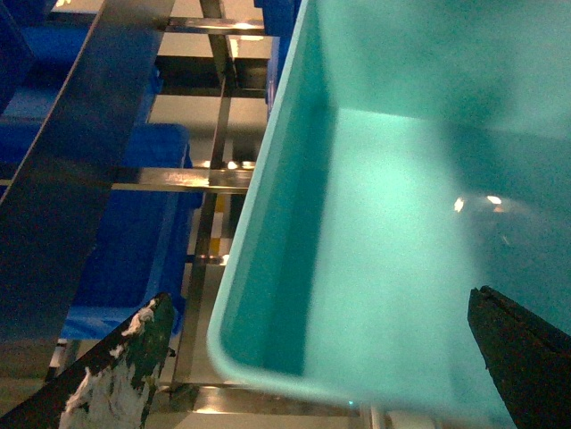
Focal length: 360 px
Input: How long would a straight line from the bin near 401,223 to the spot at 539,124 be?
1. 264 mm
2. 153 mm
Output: 2
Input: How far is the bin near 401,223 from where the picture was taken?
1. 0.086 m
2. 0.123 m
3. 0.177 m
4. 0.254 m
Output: 4
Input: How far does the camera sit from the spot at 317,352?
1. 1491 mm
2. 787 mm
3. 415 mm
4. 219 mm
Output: 4
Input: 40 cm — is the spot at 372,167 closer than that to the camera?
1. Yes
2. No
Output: 1
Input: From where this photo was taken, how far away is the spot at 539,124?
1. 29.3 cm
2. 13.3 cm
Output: 1
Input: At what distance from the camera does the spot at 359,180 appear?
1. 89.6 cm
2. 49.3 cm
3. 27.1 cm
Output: 3
